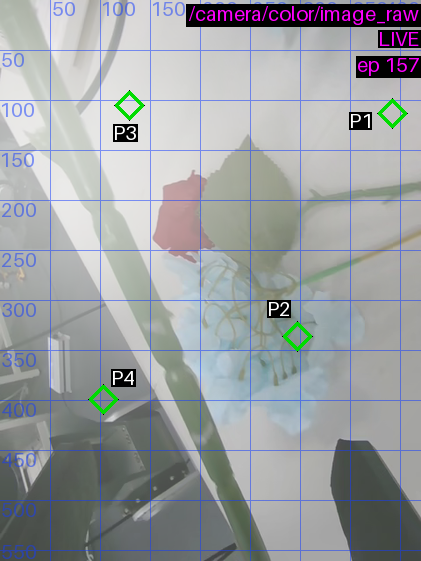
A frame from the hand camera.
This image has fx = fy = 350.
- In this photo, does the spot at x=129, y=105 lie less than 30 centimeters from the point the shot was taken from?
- no
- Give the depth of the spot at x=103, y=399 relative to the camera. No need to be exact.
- roughly 208 centimeters
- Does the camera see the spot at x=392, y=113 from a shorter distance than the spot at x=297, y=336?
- yes
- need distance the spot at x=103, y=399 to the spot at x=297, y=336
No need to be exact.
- roughly 203 centimeters
